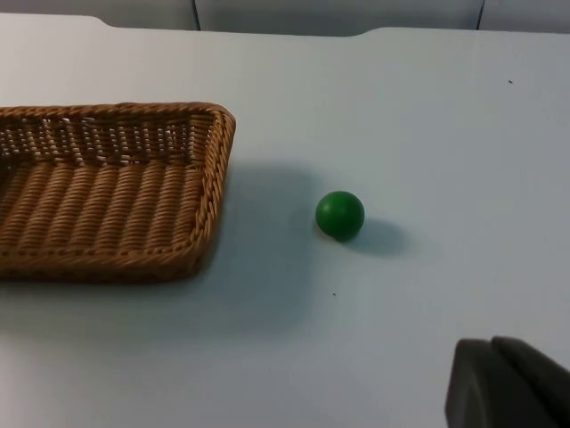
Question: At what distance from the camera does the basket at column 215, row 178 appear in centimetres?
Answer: 49.6 cm

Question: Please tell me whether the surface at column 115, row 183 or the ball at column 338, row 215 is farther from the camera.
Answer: the surface at column 115, row 183

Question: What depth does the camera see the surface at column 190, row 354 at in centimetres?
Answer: 43.5 cm

